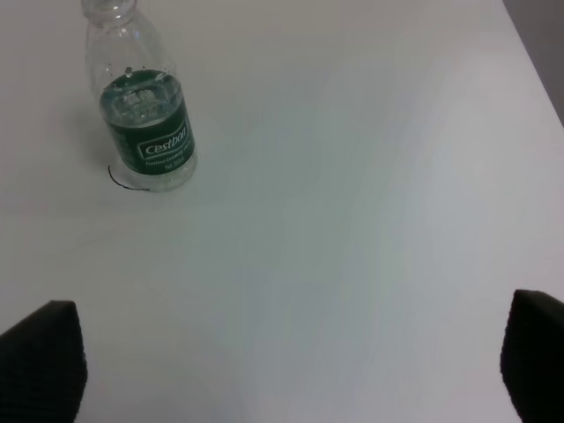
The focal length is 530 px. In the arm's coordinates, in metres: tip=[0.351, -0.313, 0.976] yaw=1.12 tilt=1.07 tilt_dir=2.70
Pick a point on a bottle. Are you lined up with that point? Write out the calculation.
Bottle: pixel (145, 123)
Where the gripper would land if it went straight down: below the image
Error right in the image ≈ -0.102 m
Error up in the image ≈ 0.235 m
Image right, in the arm's axes = (cos(yaw), sin(yaw)) = (cos(1.12), sin(1.12)) = (0.436, 0.900)
Image up, in the arm's axes = (-sin(yaw), cos(yaw)) = (-0.900, 0.436)
Move = error right × image right + error up × image up = -0.102 × (0.436, 0.900) + 0.235 × (-0.900, 0.436) = (-0.256, 0.011) m
Target = tip + move = (0.351, -0.313) + (-0.256, 0.011) = (0.095, -0.302) m
Distance to move = √((-0.256)² + 0.011²) = 0.256 m
Lined up (within 0.02 m)? 0.256 ≥ 0.02, so no
